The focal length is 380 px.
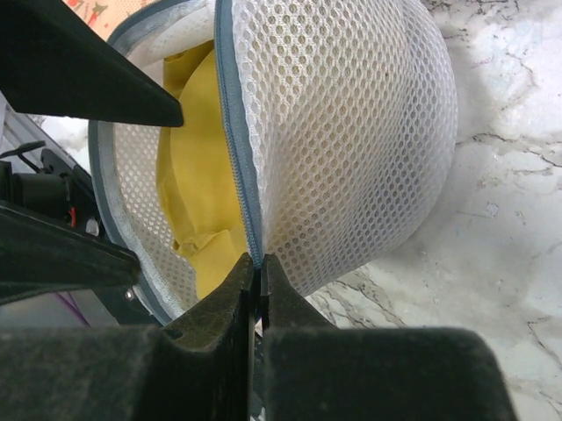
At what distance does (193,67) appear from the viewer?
211 mm

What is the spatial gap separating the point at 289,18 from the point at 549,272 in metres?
0.168

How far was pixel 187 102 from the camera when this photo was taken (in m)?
0.210

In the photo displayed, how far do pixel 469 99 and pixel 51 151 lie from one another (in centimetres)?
54.0

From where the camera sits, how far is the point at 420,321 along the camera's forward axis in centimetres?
22.3

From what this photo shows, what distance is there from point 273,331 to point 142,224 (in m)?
0.189

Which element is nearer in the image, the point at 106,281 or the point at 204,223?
the point at 106,281

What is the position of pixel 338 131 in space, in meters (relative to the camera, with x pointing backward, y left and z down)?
(-0.141, -0.021, -0.029)

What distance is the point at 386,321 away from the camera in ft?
0.775

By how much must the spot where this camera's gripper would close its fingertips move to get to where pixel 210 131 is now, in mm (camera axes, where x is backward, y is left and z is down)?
(-56, 30, -62)

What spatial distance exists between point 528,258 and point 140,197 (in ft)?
0.674

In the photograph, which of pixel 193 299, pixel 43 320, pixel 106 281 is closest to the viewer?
pixel 106 281

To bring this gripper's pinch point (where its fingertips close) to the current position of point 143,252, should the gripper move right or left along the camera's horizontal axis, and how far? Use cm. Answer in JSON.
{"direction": "left", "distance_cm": 6.4}

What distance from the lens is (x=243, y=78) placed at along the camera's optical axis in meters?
0.119

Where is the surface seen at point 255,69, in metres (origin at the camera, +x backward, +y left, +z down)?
(-0.121, 0.008, -0.045)

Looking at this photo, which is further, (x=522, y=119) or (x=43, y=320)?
(x=43, y=320)

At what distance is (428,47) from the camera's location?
0.537 ft

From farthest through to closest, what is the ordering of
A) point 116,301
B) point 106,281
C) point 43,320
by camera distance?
point 43,320, point 116,301, point 106,281

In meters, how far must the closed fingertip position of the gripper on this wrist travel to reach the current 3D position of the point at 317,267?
0.024

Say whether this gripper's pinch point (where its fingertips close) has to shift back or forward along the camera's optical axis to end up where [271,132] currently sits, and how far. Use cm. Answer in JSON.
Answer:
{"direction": "back", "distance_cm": 2.4}

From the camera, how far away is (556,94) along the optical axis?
0.591 feet

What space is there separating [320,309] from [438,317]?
80 millimetres

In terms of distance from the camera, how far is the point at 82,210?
48.0 cm

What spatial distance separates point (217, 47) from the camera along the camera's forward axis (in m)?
0.120

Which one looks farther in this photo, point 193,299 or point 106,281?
point 193,299

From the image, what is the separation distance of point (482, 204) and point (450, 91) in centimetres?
6.6

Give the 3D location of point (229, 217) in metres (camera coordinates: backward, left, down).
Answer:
(-0.189, 0.026, 0.004)
